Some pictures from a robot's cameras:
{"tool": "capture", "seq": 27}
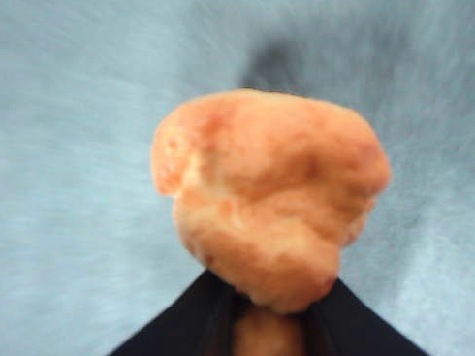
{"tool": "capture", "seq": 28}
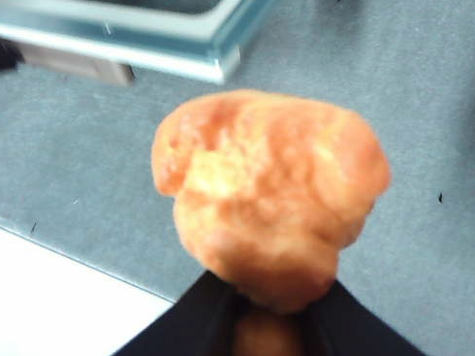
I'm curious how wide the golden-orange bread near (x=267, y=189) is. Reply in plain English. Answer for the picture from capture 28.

Width-wise, the golden-orange bread near (x=267, y=189) comes in at 5.1 centimetres.

